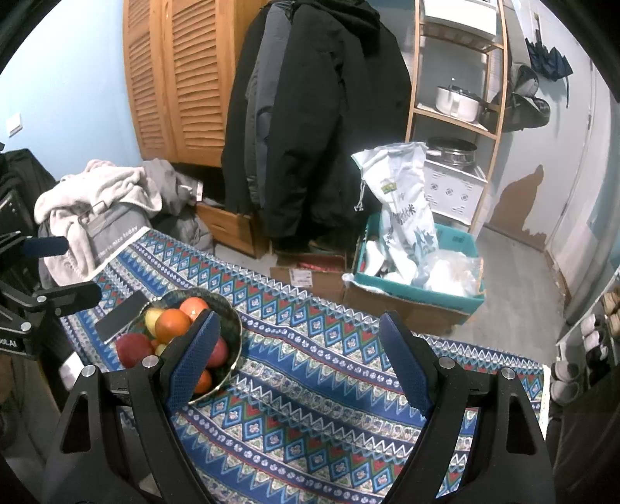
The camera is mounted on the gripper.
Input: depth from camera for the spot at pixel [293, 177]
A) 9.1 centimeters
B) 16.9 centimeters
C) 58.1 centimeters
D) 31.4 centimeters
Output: C
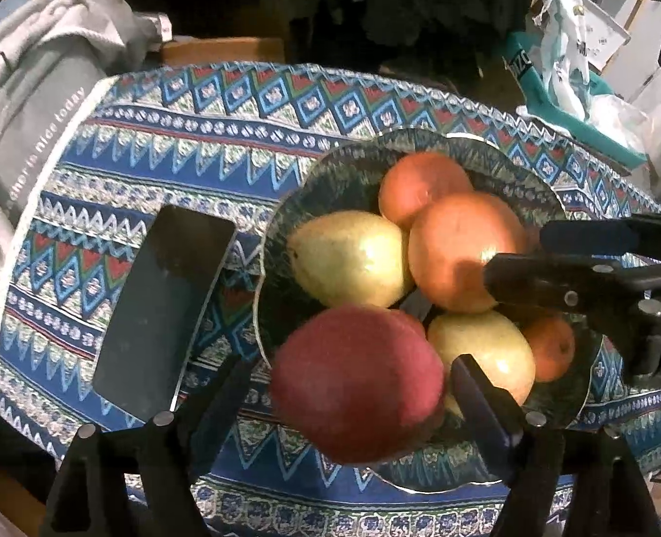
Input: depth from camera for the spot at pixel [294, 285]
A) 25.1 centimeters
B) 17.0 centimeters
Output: B
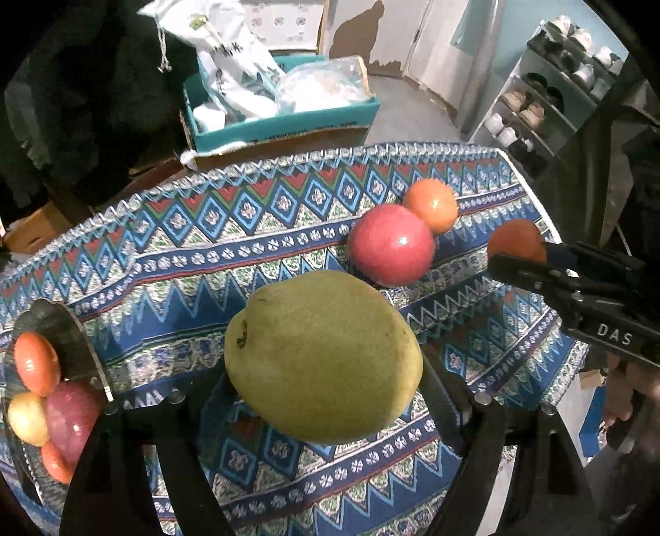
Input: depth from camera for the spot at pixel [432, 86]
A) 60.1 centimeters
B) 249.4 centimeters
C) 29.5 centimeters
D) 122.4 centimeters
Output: D
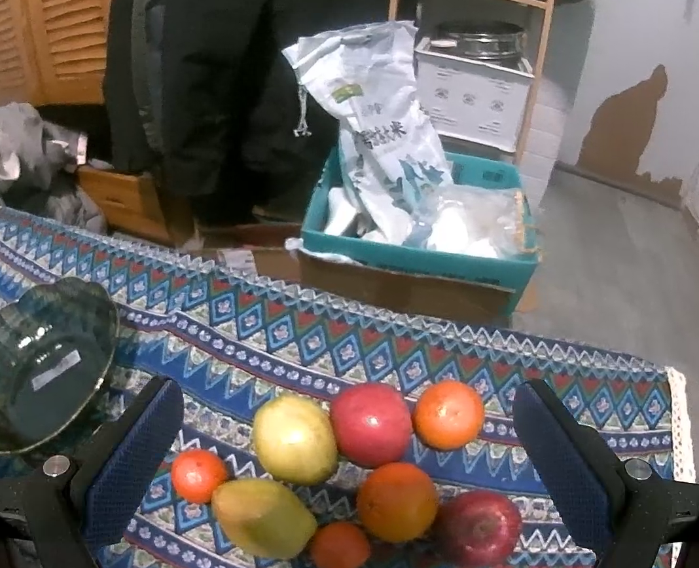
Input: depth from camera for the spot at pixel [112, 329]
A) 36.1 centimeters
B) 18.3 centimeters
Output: A
